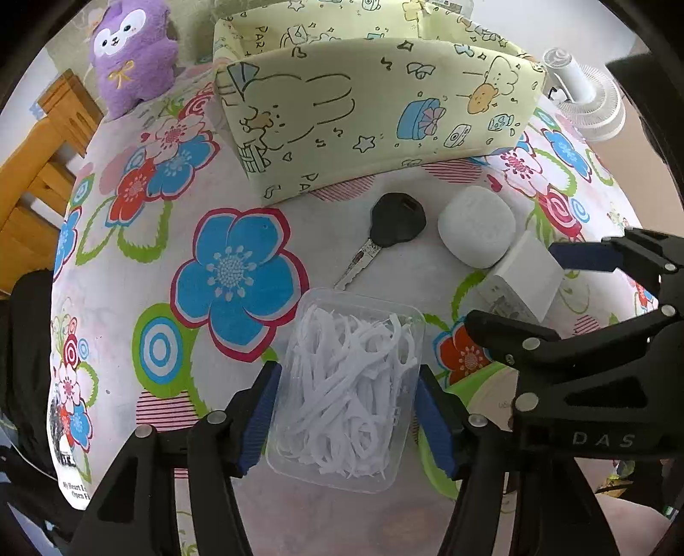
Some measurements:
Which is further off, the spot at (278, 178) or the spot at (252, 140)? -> The spot at (278, 178)
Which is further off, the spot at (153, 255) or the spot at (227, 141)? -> The spot at (227, 141)
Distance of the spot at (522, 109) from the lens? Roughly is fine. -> Roughly 112 millimetres
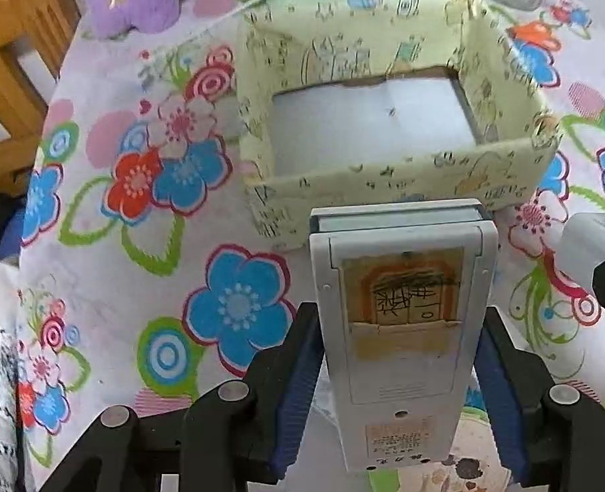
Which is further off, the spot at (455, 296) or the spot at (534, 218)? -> The spot at (534, 218)
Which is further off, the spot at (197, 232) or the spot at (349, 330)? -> The spot at (197, 232)
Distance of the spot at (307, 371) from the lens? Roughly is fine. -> Roughly 98 millimetres
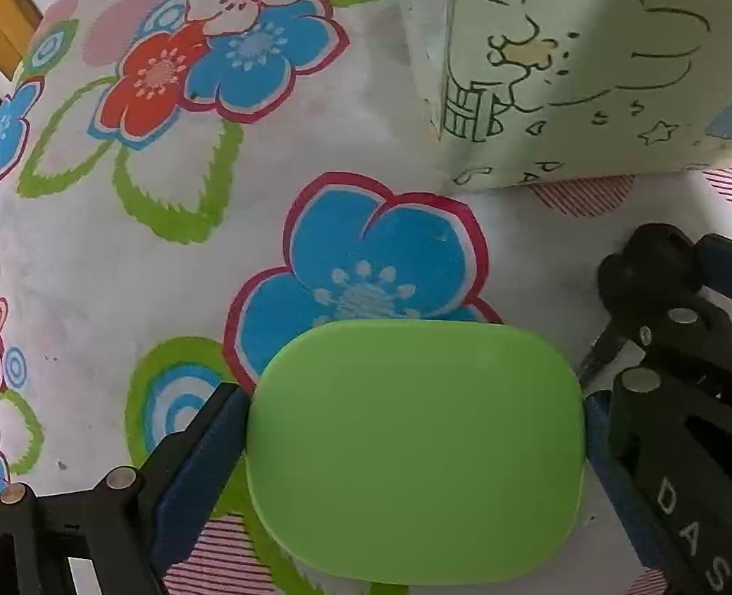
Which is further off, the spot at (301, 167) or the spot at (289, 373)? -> The spot at (301, 167)
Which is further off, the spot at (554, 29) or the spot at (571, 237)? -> The spot at (571, 237)
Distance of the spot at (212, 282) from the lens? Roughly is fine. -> Roughly 134 millimetres
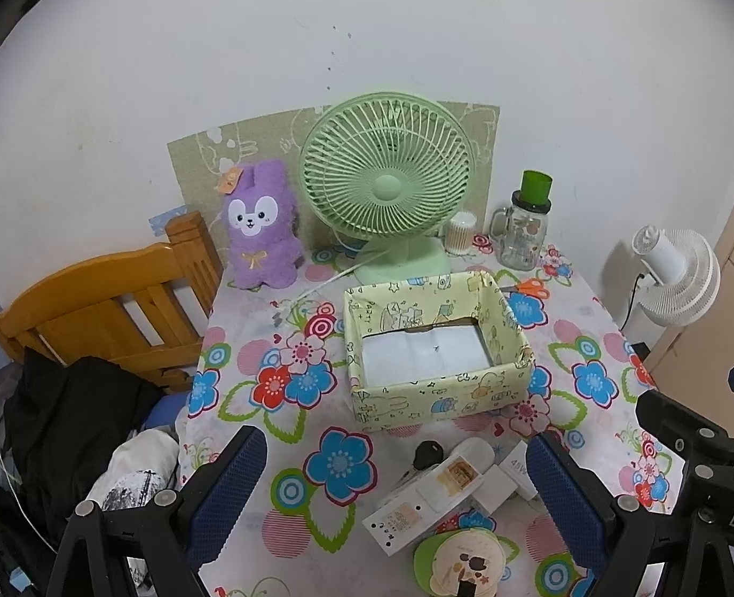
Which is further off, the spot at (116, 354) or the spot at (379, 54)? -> The spot at (116, 354)
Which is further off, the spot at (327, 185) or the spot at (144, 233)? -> The spot at (144, 233)
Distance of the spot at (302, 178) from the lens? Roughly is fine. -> Roughly 392 millimetres
